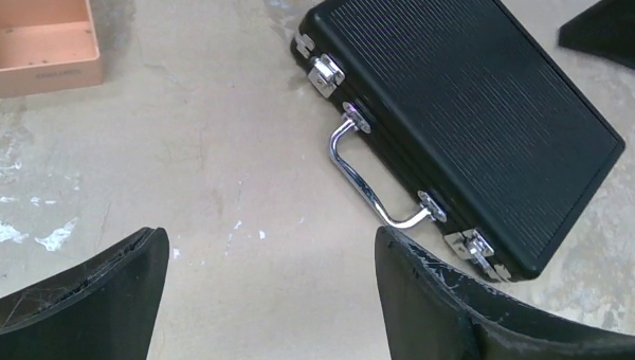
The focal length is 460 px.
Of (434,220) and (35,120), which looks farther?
(434,220)

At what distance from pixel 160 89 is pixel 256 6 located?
13.3 cm

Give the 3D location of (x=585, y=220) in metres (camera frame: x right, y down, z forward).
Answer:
(0.291, 0.044, 0.510)

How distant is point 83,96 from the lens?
359 millimetres

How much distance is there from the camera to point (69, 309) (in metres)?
0.081

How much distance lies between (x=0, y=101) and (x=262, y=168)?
0.702 feet

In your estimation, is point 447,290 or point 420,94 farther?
point 420,94

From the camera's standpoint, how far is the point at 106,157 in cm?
35.3

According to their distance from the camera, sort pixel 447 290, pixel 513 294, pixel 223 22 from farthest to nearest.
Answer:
pixel 513 294
pixel 223 22
pixel 447 290

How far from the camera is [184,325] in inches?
13.46

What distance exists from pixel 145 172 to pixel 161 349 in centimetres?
13.6

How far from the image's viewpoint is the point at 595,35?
237mm

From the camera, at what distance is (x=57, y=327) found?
0.077m

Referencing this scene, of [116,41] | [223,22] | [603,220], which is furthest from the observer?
[603,220]

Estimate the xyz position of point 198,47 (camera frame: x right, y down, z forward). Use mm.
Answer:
(-110, -122, 406)

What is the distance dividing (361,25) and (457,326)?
0.356 m

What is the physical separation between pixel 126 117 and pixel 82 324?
31.3 cm

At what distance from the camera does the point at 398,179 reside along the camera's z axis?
44.0 centimetres

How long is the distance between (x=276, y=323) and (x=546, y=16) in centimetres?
50.9

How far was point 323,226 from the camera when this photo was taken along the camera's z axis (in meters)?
0.402

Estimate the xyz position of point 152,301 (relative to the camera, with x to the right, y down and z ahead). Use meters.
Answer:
(-0.048, 0.035, 0.132)

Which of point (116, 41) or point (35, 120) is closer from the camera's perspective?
point (35, 120)

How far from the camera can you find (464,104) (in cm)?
41.2
